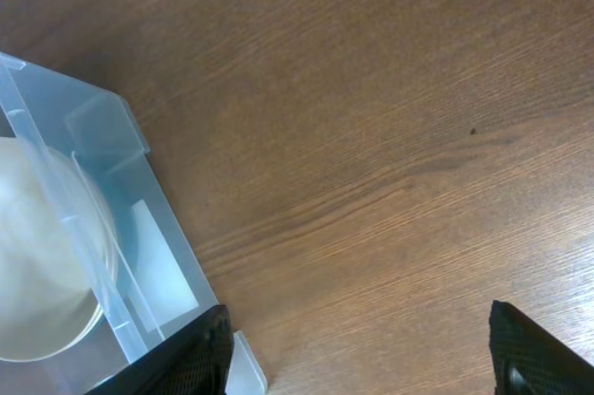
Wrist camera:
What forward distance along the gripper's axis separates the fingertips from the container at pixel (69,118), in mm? 225
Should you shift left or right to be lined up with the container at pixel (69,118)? left
